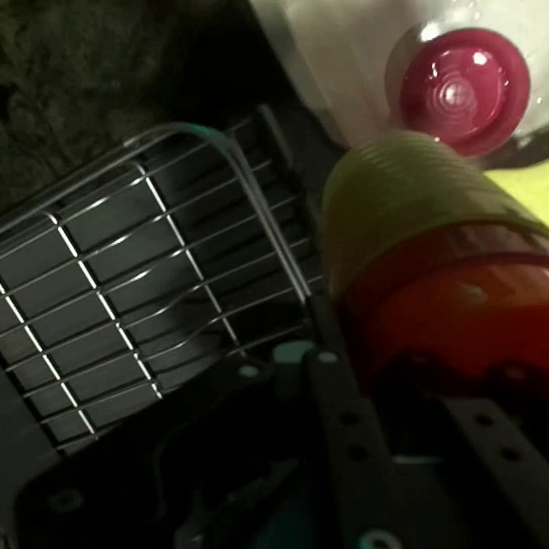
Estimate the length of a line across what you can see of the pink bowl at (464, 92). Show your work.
Real size ~ 12.3 cm
Edge pixels: (413, 60), (522, 116)
Size in the image = sqrt((522 - 413)**2 + (116 - 60)**2) = 123 px
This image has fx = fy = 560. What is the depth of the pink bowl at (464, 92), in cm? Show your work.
Distance from the camera = focal length * real size / size in the image = 560 * 12.3 / 123 = 56.0 cm
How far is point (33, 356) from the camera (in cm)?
51.5
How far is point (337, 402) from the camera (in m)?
0.102
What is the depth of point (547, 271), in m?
0.131
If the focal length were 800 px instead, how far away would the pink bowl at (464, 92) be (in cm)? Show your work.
Distance from the camera = focal length * real size / size in the image = 800 * 12.3 / 123 = 80.0 cm
